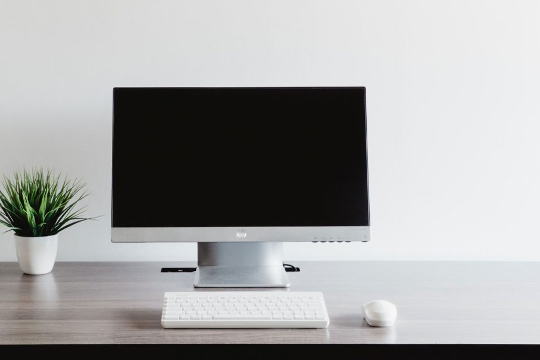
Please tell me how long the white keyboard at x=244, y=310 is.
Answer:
approximately 0.28 m
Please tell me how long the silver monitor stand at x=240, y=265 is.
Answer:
approximately 0.18 m
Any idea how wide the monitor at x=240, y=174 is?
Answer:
approximately 0.50 m
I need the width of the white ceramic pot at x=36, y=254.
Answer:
approximately 0.08 m
